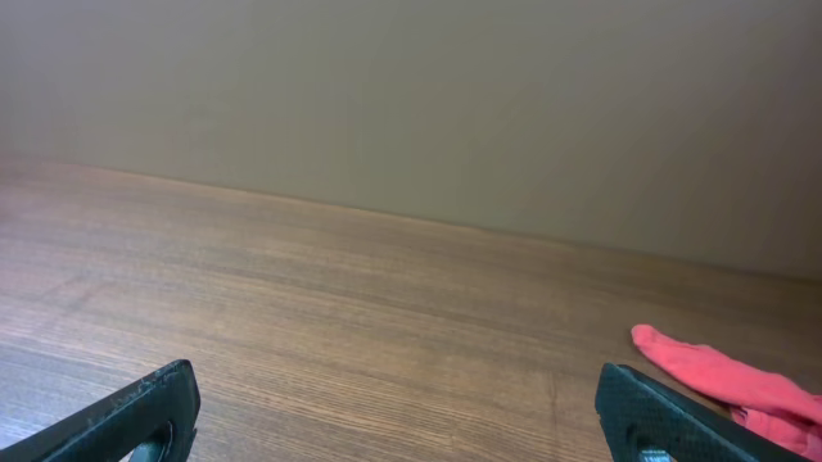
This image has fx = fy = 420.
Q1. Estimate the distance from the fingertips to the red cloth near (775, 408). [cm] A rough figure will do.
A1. 39 centimetres

